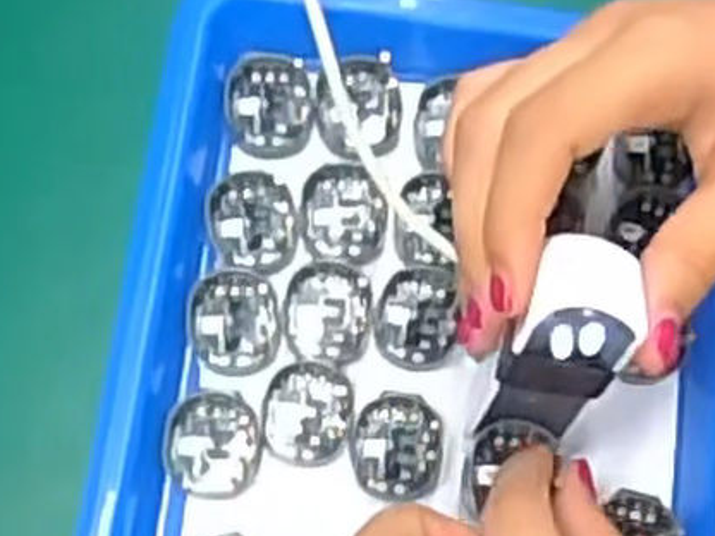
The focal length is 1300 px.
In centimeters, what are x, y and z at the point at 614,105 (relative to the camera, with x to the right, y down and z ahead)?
(5.7, -3.6, 28.7)

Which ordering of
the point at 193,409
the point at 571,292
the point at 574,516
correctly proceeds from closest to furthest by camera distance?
the point at 571,292
the point at 574,516
the point at 193,409

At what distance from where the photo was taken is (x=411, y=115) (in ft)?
1.276

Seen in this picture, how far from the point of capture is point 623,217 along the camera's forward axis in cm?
38.3

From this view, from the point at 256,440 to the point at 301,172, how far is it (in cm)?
7.9

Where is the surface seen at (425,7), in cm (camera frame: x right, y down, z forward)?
(2.0, -7.6, 38.6)

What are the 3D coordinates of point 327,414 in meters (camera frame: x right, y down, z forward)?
(-0.008, 0.041, 0.360)

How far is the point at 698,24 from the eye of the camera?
0.980 feet

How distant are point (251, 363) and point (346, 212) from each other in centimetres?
5.2

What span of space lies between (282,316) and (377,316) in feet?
0.087

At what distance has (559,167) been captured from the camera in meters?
0.284

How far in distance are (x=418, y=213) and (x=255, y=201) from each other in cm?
4.7

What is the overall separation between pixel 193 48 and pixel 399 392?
0.380ft

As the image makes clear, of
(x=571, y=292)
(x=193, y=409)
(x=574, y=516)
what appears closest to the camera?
(x=571, y=292)

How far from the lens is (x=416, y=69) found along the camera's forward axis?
40.3cm

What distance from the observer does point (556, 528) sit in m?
0.308

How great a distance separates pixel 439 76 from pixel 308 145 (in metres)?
0.048

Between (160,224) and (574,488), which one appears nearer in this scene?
(574,488)

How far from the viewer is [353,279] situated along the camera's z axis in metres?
0.373

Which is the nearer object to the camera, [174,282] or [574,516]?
[574,516]

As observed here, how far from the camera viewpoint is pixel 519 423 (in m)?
0.345

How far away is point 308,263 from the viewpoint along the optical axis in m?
0.373

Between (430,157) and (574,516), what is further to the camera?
(430,157)
